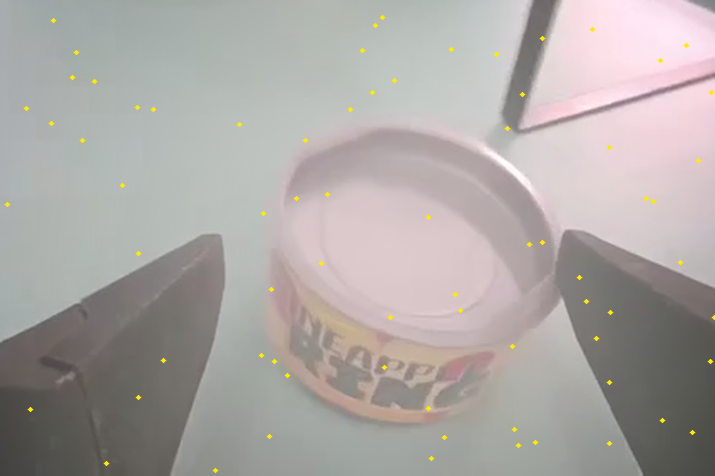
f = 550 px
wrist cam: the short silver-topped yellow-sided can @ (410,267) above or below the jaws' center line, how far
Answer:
0.4 cm down
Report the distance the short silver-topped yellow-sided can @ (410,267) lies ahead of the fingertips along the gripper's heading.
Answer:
0.6 cm
